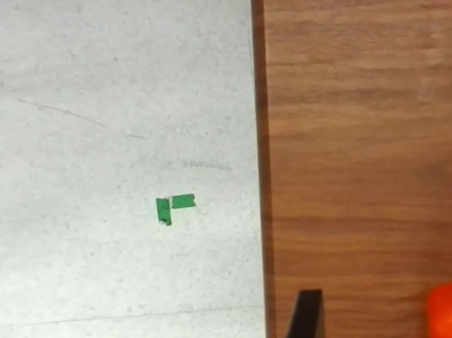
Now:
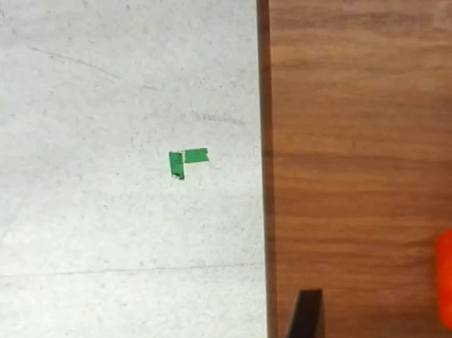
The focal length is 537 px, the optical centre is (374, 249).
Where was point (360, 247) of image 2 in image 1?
[356, 303]
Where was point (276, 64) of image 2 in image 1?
[274, 135]
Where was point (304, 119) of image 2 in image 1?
[300, 186]
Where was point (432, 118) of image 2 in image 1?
[419, 183]
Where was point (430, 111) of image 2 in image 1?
[417, 176]
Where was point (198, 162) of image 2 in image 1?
[186, 208]
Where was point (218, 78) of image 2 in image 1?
[204, 126]
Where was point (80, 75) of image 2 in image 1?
[68, 126]
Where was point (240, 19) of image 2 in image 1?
[226, 69]
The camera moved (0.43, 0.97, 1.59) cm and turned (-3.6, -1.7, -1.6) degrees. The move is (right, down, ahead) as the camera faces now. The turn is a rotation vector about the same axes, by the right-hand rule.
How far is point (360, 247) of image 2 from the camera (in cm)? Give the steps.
Same point in image 1: (356, 303)
Lens distortion: small
With the camera's turn undone = (356, 303) rotated by (3.6, 1.7, 1.6) degrees = (371, 269)
Parallax in y = 269 - 247 = 22 px
Pixels from centre = 269 - 249 = 20 px
Depth = (focal length * move down - pixels from centre * move ahead) / parallax = (537 * 0.97 - 20 * 1.59) / 22 = (520.89 - 31.8) / 22 = 489.09 / 22 = 22.2 cm
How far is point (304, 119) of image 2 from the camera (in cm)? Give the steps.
Same point in image 1: (300, 186)
Lens distortion: small
With the camera's turn undone = (300, 186) rotated by (3.6, 1.7, 1.6) degrees = (318, 150)
Parallax in y = 150 - 119 = 31 px
Pixels from centre = 150 - 249 = -99 px
Depth = (focal length * move down - pixels from centre * move ahead) / parallax = (537 * 0.97 - (-99) * 1.59) / 31 = (520.89 - (-157.41)) / 31 = 678.3 / 31 = 21.9 cm
